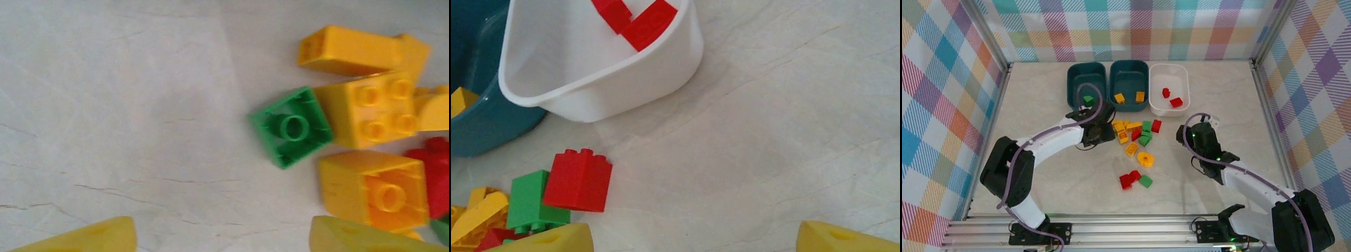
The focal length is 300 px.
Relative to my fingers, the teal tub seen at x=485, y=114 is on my left.
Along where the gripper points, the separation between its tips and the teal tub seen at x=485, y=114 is fifteen centimetres.
